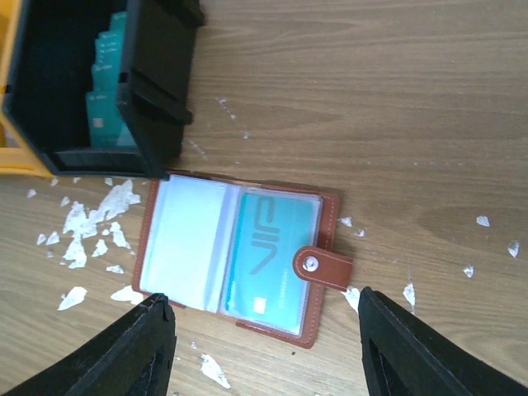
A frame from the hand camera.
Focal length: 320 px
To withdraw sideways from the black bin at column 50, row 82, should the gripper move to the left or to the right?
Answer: right
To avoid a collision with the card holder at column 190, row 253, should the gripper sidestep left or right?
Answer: right
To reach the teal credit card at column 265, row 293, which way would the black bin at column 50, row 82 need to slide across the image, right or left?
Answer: right
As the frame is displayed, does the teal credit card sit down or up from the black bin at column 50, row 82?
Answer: down
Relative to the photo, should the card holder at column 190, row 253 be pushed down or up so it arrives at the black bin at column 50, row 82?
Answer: up
